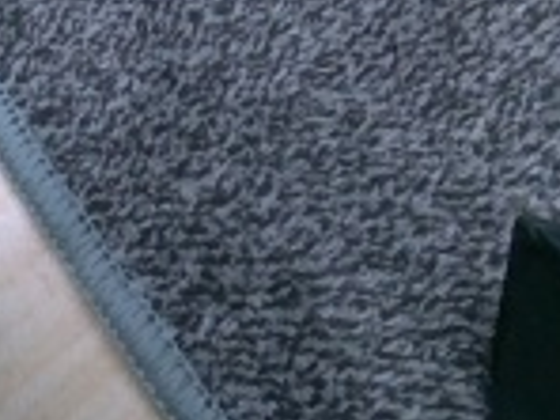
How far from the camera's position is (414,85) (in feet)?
0.36

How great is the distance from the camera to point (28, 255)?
106 millimetres

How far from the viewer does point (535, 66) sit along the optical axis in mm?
112

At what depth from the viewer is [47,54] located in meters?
0.10

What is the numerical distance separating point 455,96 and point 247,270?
0.04m

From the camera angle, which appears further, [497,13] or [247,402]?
[497,13]

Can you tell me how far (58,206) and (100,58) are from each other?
0.066ft

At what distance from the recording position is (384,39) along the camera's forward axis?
11.0 centimetres

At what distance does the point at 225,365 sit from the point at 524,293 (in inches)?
1.24

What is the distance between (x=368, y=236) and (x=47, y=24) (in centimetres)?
4.9

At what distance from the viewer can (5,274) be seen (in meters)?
0.11

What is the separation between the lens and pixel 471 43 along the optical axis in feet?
0.37

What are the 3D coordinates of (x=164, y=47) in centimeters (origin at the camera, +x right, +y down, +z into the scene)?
(-1.5, -2.1, 10.5)

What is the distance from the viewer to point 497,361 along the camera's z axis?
94 mm

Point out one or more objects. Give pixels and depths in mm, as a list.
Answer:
- hem [66, 225]: 98 mm
- towel [444, 54]: 111 mm

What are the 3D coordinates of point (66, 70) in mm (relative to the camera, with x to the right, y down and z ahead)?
(-27, -18, 102)
